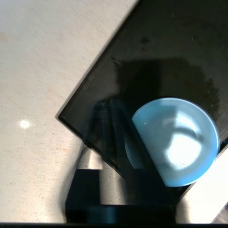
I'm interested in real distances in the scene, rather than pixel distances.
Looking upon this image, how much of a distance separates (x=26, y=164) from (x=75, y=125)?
13.5 cm

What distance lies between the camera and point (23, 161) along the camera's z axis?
0.405 metres

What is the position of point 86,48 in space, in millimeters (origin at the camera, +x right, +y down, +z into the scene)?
(-53, -123, 388)

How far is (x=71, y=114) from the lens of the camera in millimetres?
382

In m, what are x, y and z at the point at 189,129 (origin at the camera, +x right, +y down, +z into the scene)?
(0.112, 0.023, 0.327)

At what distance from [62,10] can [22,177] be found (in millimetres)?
347

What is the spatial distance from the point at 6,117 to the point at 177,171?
349 mm

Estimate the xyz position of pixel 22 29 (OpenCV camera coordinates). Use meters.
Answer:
(-0.198, -0.183, 0.426)

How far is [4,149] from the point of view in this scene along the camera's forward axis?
0.417 m

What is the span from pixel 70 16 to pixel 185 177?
0.352m

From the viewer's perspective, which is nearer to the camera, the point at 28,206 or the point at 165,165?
the point at 165,165

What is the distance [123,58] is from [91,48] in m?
0.066

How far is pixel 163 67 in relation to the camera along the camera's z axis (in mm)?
353

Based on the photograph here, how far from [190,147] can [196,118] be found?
46 mm

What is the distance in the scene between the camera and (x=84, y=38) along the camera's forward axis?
39.1 centimetres

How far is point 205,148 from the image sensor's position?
12.22 inches

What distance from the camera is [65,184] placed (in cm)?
38.2

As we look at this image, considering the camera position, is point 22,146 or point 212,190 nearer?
point 212,190

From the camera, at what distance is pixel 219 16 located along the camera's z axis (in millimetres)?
340

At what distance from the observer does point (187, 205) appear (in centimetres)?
33.6
